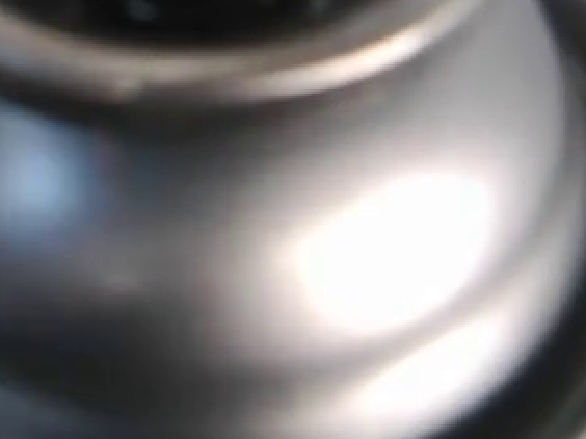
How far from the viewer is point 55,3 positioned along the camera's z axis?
6.5 cm

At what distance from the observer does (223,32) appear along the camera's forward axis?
6.6cm

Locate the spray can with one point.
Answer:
(194,246)

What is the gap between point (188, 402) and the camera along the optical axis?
0.234ft

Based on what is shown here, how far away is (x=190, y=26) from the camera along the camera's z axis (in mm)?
66

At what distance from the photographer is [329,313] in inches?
2.85

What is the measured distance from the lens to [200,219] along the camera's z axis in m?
0.069

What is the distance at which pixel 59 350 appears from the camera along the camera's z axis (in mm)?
71

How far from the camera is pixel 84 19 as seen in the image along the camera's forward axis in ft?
0.214
